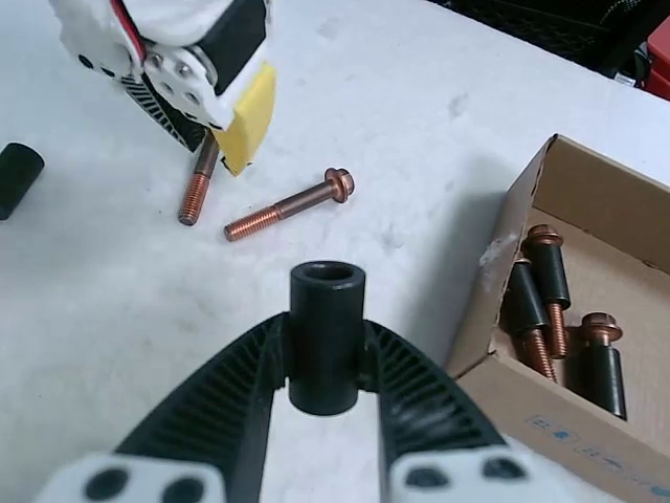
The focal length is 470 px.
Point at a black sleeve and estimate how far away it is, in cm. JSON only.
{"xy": [327, 294], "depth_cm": 12.0}
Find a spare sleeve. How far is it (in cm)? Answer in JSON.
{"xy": [16, 178], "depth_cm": 21.8}
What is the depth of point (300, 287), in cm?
12.3
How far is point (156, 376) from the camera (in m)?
0.20
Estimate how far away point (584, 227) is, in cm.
28.9
